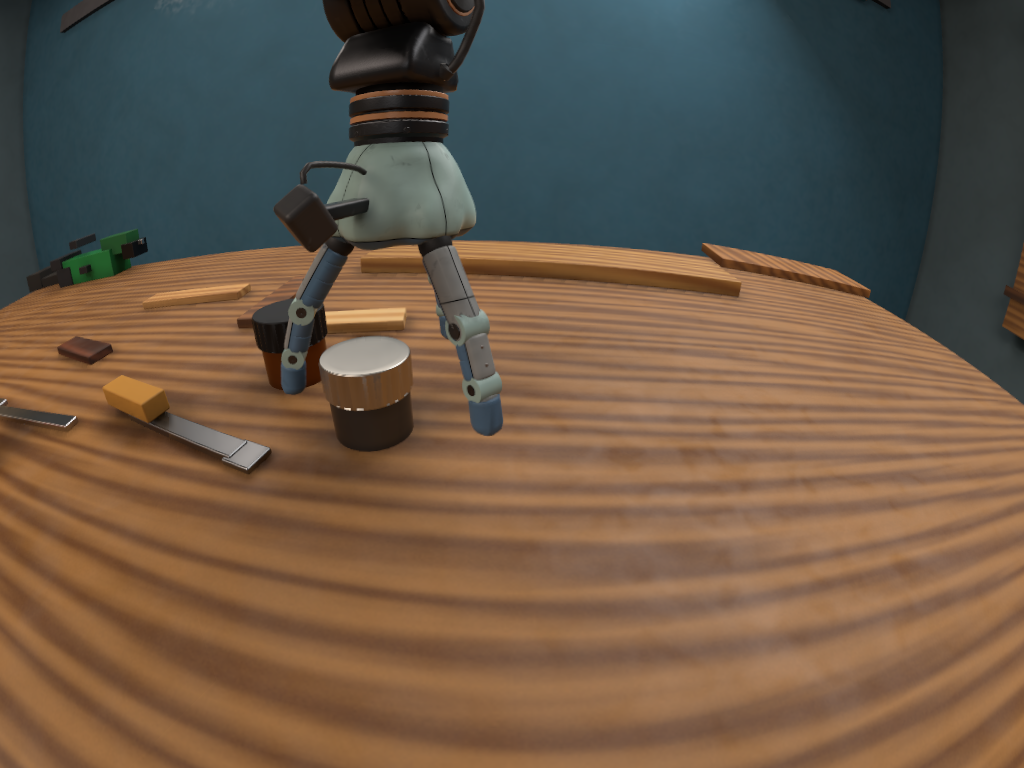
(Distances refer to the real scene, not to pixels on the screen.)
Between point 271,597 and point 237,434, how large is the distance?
0.540 ft

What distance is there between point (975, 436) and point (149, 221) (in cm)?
303.5

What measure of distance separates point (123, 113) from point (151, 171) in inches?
17.51

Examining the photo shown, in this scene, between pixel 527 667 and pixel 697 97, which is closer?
pixel 527 667

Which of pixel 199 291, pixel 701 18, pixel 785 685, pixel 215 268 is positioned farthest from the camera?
pixel 701 18

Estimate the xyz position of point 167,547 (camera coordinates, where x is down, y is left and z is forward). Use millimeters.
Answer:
(98, 206, 192)

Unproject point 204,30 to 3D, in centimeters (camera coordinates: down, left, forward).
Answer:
(-170.9, 148.7, 124.1)

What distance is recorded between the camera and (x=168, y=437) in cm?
28.2

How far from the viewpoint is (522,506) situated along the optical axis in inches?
9.95

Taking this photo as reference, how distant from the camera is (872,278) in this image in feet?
6.160

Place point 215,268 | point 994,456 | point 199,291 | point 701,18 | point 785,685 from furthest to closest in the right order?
point 701,18 > point 215,268 > point 199,291 > point 994,456 > point 785,685

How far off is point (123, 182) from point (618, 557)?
2.859 metres

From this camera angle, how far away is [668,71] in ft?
4.797

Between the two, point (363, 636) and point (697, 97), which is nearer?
point (363, 636)

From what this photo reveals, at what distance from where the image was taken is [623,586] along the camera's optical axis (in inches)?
7.94

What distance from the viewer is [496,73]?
149.1 centimetres

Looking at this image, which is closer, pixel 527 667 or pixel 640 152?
pixel 527 667

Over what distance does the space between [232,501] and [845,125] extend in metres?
2.642

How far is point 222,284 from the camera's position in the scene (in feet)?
2.239

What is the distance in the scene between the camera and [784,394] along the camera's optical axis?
38.4cm

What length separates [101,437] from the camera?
27.0cm

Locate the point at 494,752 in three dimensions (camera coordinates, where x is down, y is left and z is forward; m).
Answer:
(0.142, 0.007, 0.127)

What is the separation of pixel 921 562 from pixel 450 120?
193.4 cm
